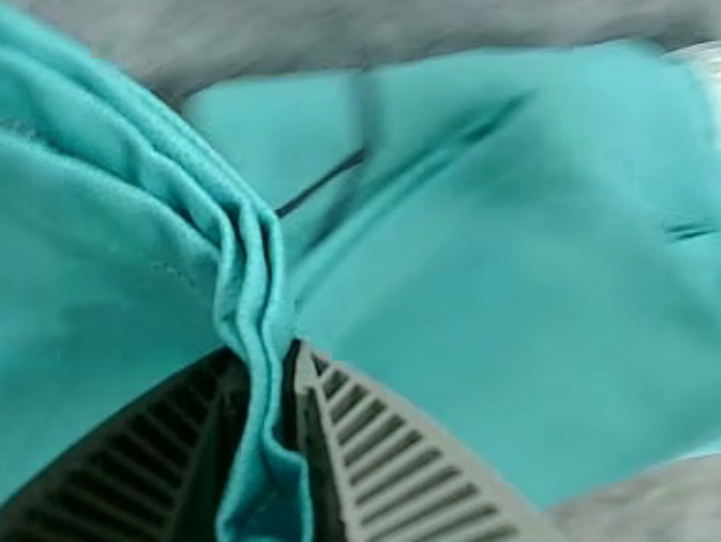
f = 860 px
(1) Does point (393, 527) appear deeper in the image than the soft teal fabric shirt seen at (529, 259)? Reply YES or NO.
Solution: NO
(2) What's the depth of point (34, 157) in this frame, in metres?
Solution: 0.151
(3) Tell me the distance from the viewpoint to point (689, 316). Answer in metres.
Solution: 0.200
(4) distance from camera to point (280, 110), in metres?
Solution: 0.189
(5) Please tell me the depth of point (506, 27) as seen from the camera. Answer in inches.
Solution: 8.1
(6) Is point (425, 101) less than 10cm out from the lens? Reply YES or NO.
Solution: NO
